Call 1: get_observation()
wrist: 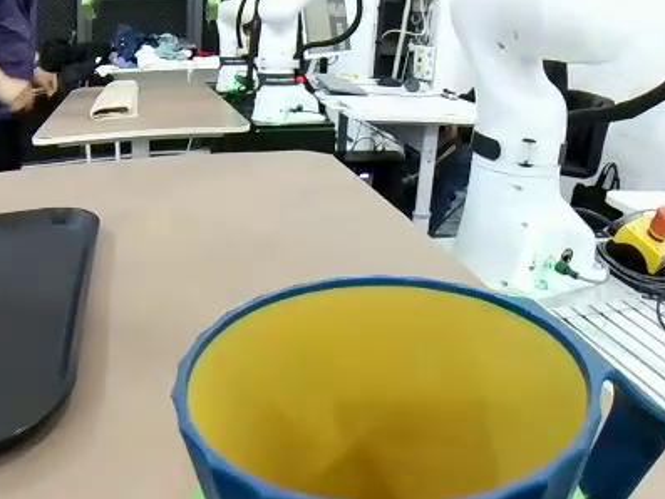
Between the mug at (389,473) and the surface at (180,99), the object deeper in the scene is the surface at (180,99).
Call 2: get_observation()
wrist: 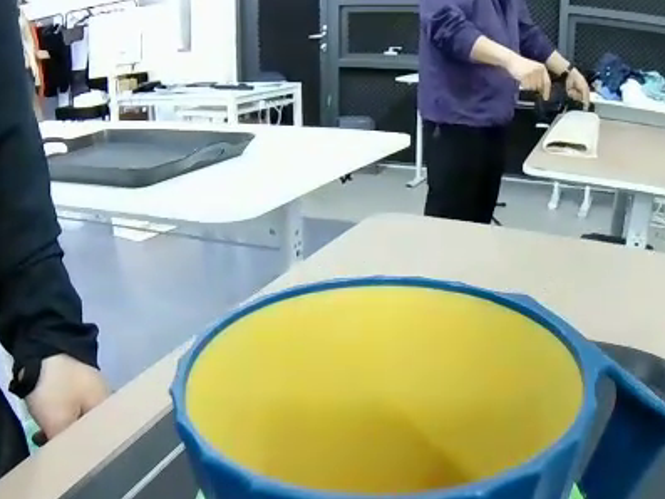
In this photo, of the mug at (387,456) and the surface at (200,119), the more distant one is the surface at (200,119).
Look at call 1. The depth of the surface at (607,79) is 297.3 centimeters.
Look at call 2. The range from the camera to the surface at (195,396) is 10.5 centimeters.
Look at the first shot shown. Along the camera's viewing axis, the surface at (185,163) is 74.6 centimeters out.
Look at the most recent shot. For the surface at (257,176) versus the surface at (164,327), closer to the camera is the surface at (257,176).
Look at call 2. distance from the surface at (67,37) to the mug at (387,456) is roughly 598.3 centimeters
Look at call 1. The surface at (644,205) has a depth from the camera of 101.7 centimeters.
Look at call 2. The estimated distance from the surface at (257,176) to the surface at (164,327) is 154.6 centimeters.
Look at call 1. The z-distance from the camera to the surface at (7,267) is 43.0 centimeters.
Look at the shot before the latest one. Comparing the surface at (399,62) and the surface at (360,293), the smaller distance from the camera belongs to the surface at (360,293).
